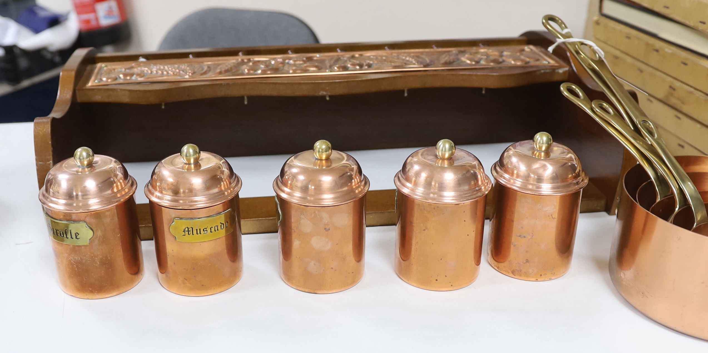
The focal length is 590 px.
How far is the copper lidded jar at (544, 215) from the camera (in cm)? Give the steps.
Endpoints: (541, 132), (535, 280)
True size ≈ 17.5 cm
Size in the image = √((541 − 535)² + (280 − 132)²) = 148 px
Depth = focal length × true size ÷ size in the image = 590 × 17.5 ÷ 148 = 69.8 cm
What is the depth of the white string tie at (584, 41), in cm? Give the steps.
Endpoints: (547, 48), (604, 54)
True size ≈ 7.9 cm
Size in the image = √((604 − 547)² + (54 − 48)²) = 57 px
Depth = focal length × true size ÷ size in the image = 590 × 7.9 ÷ 57 = 81.8 cm
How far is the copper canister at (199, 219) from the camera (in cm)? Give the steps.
Endpoints: (192, 143), (194, 296)
True size ≈ 17.0 cm
Size in the image = √((194 − 192)² + (296 − 143)²) = 153 px
Depth = focal length × true size ÷ size in the image = 590 × 17.0 ÷ 153 = 65.6 cm
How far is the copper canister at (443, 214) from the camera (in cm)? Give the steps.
Endpoints: (442, 139), (442, 290)
True size ≈ 17.3 cm
Size in the image = 290 − 139 = 151 px
Depth = focal length × true size ÷ size in the image = 590 × 17.3 ÷ 151 = 67.6 cm
